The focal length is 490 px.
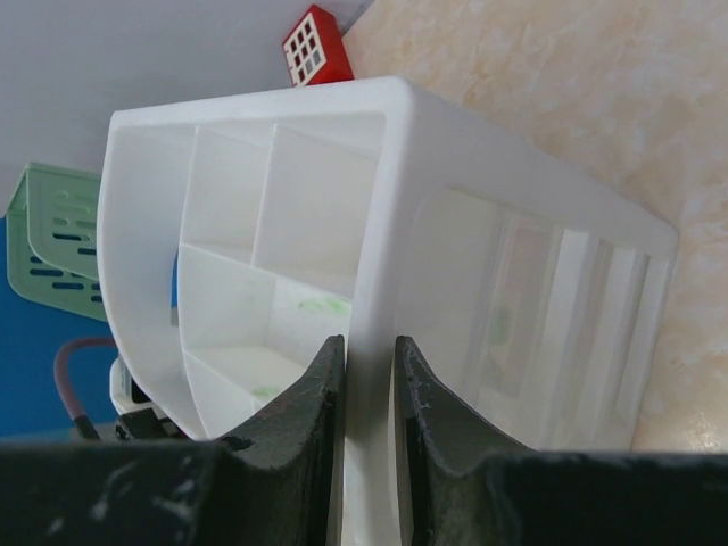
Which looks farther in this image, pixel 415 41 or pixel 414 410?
pixel 415 41

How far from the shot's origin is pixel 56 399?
1.421 feet

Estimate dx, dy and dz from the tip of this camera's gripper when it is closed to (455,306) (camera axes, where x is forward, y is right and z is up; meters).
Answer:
(0.010, 0.027, 0.011)

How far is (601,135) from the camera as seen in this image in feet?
1.129

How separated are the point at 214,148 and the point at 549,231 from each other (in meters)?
0.155

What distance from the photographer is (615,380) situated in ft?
0.870

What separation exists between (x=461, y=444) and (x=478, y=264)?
0.329ft

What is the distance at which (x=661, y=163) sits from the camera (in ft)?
1.031

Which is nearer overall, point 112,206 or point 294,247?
point 294,247

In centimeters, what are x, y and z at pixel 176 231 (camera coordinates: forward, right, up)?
(30.9, -11.5, 2.6)

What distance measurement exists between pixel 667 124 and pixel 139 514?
0.371 metres

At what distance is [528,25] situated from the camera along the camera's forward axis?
1.283 feet

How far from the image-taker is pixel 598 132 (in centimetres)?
34.5

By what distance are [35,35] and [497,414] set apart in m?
0.591

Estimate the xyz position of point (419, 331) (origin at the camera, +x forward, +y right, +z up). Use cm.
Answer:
(14.6, 1.7, -1.7)

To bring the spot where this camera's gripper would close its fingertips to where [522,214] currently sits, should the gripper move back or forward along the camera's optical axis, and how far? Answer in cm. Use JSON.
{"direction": "forward", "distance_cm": 2.4}

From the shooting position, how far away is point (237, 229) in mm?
254

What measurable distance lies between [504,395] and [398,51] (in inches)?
16.02

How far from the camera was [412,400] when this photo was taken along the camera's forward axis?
9.2 cm

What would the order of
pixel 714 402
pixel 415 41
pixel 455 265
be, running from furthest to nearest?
pixel 415 41, pixel 714 402, pixel 455 265

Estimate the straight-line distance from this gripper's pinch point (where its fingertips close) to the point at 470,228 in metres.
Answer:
0.047

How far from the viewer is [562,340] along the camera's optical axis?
210 mm

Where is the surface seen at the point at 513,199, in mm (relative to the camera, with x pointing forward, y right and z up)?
(162, 50, 25)

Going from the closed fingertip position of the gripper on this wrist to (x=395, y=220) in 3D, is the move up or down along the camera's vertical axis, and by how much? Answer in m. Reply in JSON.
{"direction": "up", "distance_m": 0.035}

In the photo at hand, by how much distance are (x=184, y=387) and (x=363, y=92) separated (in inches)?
9.13

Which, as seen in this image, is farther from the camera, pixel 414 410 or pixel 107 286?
pixel 107 286

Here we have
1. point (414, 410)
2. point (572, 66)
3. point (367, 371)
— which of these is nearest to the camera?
point (414, 410)
